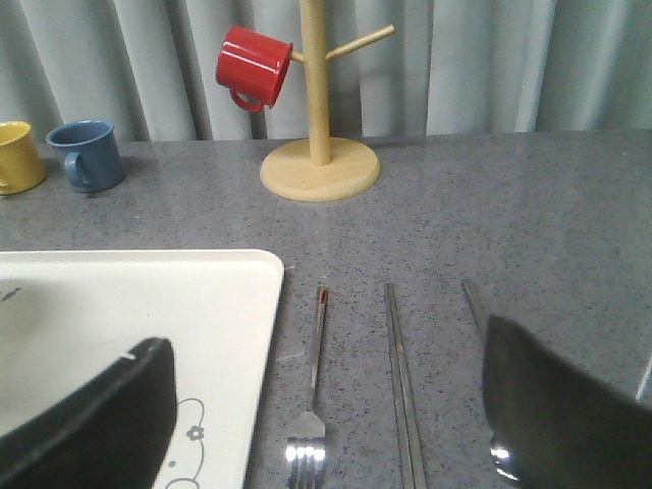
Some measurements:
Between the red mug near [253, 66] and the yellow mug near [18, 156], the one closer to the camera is the red mug.
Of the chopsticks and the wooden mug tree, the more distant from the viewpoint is the wooden mug tree.
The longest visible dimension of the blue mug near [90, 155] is 0.094 m.
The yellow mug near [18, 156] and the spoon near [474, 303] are 0.545 m apart.
